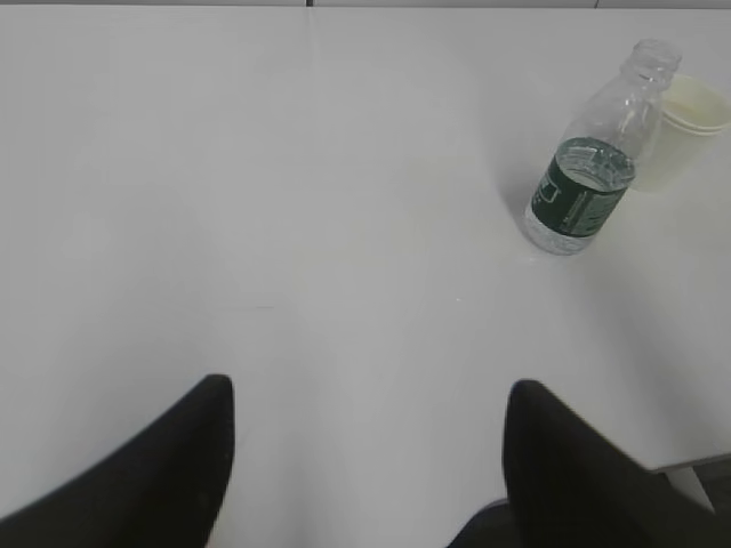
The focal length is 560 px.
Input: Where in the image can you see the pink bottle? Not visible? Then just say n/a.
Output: n/a
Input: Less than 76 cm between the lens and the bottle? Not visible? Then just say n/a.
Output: Yes.
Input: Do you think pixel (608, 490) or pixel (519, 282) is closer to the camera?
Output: Pixel (608, 490).
